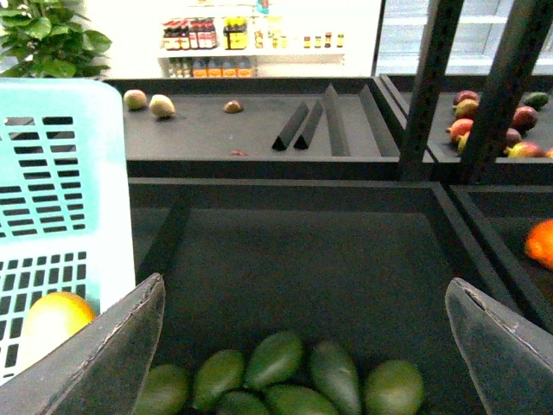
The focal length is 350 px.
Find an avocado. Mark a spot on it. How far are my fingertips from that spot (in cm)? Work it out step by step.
Where the fingertips would meet: pixel (303, 288), depth ≈ 10.0 cm
Avocado: pixel (333, 369), depth ≈ 42.8 cm
Forward = object depth - fingertip depth = 42.8 - 10.0 = 32.8 cm
Right of the fingertips ≈ 6.3 cm
Down from the fingertips ≈ 17.5 cm
Straight-line distance = sqrt(forward^2 + right^2 + down^2) = sqrt(32.8^2 + 6.3^2 + 17.5^2) = 37.7 cm
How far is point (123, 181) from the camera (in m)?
0.25
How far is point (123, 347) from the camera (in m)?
0.08
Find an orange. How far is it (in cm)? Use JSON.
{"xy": [538, 248], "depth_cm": 62.6}
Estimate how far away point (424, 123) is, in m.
0.74
